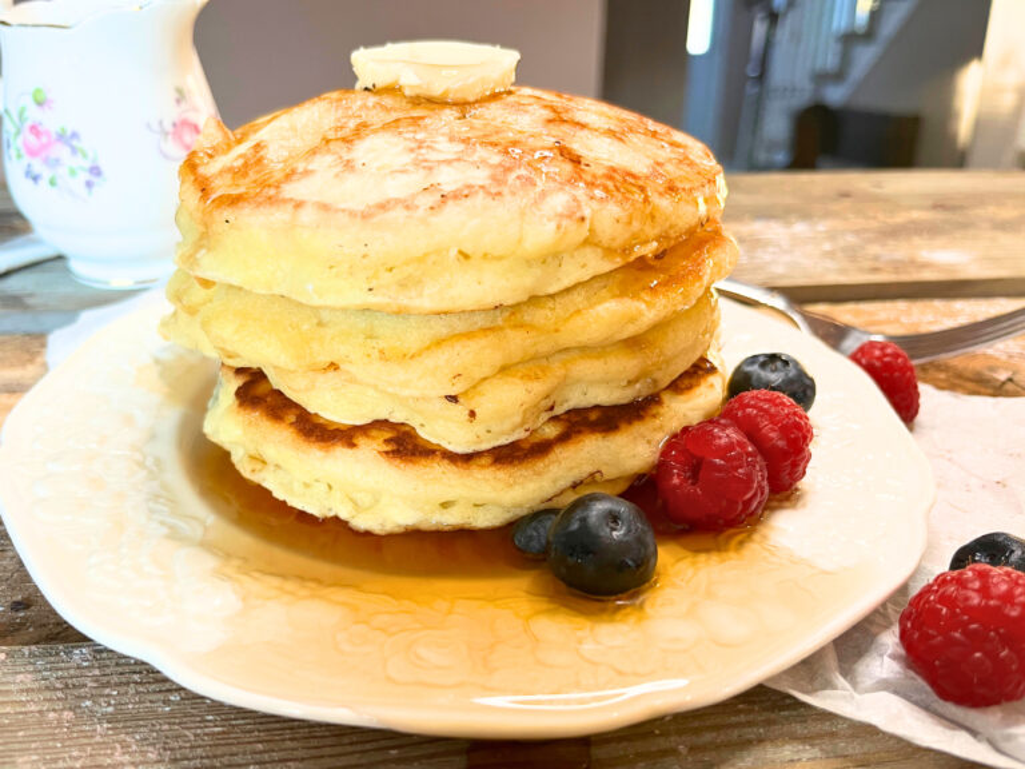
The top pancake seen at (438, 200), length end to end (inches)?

4 in

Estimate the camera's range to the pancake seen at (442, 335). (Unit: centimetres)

24 cm

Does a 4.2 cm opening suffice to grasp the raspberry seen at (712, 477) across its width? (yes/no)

Yes

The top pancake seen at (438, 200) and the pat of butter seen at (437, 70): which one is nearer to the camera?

The top pancake

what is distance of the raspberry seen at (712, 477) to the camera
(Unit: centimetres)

24 cm

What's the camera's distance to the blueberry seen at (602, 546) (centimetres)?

22 cm

